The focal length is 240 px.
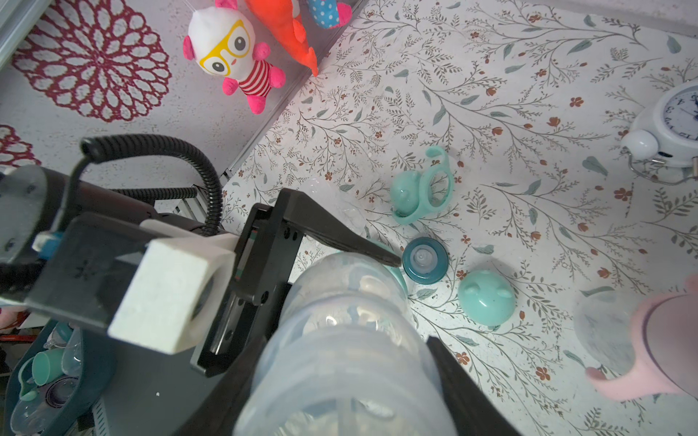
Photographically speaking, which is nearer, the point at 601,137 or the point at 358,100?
the point at 601,137

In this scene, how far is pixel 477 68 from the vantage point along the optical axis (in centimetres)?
44.6

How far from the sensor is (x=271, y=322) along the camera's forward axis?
0.171m

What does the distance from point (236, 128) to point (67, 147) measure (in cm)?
32.6

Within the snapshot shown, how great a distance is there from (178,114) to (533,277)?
0.739 m

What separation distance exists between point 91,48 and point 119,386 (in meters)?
0.661

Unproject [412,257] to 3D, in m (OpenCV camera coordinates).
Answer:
(0.101, 0.063, 0.373)

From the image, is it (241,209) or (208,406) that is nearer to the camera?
(208,406)

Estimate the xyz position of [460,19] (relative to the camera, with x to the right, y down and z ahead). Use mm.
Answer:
(230, -364, 491)

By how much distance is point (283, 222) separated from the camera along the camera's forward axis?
0.148 meters

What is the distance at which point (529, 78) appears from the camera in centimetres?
40.5

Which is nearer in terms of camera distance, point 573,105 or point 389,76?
point 573,105

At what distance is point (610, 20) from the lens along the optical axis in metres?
0.383

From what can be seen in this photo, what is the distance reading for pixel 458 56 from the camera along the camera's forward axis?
1.537ft

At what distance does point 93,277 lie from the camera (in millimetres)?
76

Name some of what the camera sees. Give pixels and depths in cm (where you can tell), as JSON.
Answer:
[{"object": "mint cap", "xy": [486, 298], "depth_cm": 29.9}, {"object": "teal collar", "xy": [425, 260], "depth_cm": 36.4}, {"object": "pink bottle", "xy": [649, 339]}, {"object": "bench", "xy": [528, 94], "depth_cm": 39.8}, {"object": "white clock", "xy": [676, 121]}, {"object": "mint ring", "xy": [434, 185]}]

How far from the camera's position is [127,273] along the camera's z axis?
3.00 inches

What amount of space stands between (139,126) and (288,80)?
342 millimetres
